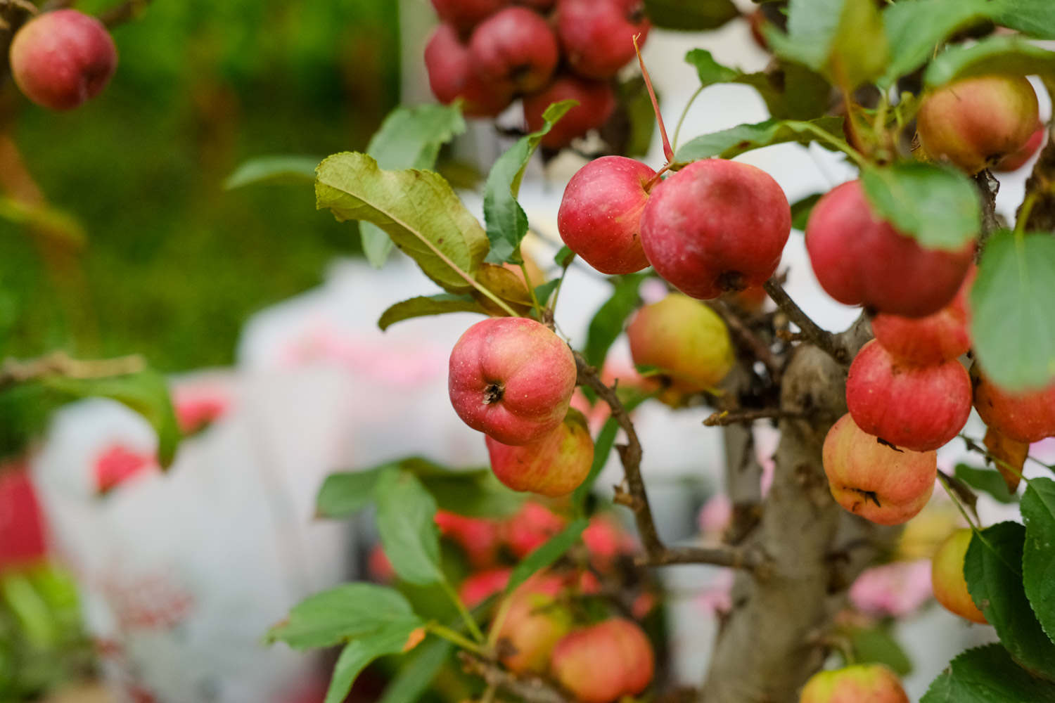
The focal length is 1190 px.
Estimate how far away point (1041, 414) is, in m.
0.382
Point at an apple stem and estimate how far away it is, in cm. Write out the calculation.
Position in the image: (654, 105)
Opposite edges: (634, 35), (671, 162)
Size in pixels = sqrt((671 - 634)^2 + (162 - 35)^2) = 132 px
Physical size: about 4.2 cm
Depth = focal length * physical size / size in pixels = 1190 * 4.2 / 132 = 37.9 cm
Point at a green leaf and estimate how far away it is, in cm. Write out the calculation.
Position in the image: (406, 214)
Opposite edges: (322, 164), (482, 261)
Size in pixels = sqrt((482 - 322)^2 + (261 - 164)^2) = 187 px
Physical size: about 6.5 cm
Depth = focal length * physical size / size in pixels = 1190 * 6.5 / 187 = 41.4 cm
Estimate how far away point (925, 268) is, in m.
0.311
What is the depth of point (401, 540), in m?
0.553
